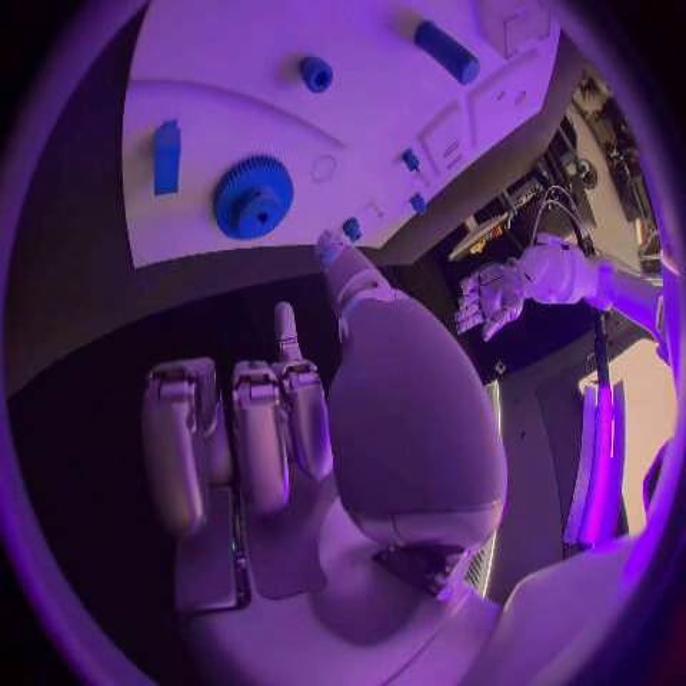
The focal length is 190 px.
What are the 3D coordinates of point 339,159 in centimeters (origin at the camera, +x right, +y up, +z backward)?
(0.1, 12.6, -13.7)

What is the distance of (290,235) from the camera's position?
0.198 meters

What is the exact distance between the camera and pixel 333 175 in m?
0.151

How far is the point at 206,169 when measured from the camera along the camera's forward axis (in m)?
0.083

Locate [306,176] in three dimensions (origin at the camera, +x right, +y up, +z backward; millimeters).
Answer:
(-26, 111, -137)

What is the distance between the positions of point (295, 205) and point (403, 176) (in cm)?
14.2

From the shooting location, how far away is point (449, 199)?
1.063ft

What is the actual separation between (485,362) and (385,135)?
3.185m

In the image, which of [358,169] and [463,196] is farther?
[463,196]

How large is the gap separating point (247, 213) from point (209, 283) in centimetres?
11.8

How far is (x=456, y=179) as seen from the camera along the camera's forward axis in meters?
0.255

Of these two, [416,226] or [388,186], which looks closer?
[388,186]

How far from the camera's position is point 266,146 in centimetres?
9.5

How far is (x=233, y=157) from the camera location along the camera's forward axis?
0.291 feet

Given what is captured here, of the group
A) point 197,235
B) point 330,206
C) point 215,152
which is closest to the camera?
point 215,152

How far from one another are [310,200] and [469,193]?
41.3 centimetres

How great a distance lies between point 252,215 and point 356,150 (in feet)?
0.329

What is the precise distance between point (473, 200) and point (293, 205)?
52.0 cm

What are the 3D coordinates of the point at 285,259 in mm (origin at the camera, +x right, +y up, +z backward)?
(-71, 91, -247)

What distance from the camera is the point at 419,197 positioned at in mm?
249

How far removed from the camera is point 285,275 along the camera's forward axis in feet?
0.934

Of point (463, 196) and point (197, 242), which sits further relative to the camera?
point (463, 196)

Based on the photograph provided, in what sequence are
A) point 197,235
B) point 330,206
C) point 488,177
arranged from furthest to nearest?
1. point 488,177
2. point 330,206
3. point 197,235
